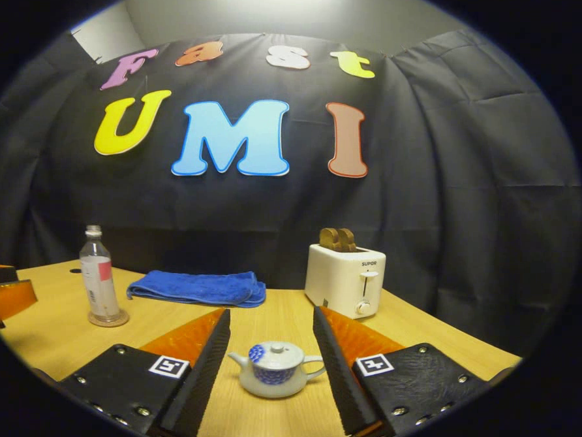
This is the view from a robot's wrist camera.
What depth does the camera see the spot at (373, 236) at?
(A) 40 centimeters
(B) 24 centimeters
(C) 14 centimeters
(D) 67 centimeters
D
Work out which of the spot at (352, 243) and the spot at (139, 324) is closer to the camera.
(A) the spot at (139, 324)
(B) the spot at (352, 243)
A
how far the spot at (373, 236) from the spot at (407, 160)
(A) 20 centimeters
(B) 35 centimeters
B
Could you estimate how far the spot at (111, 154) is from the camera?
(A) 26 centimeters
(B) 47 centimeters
B
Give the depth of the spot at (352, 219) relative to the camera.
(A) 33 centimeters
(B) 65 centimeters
B
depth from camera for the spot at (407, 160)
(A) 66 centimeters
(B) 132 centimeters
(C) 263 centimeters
A
